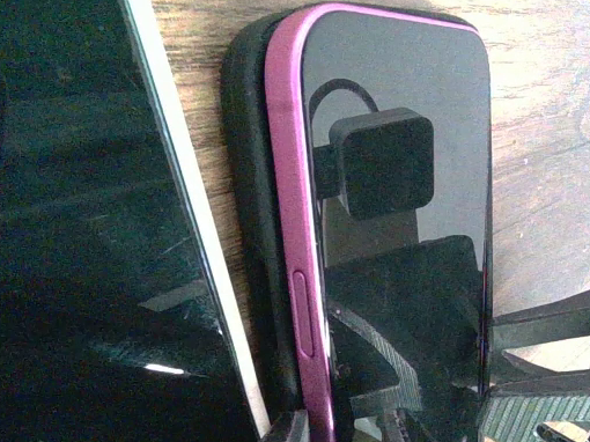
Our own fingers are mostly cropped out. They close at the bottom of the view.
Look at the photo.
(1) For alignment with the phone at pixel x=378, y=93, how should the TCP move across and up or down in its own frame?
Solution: Right 6 millimetres and up 66 millimetres.
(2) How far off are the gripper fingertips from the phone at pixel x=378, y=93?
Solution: 71 millimetres.
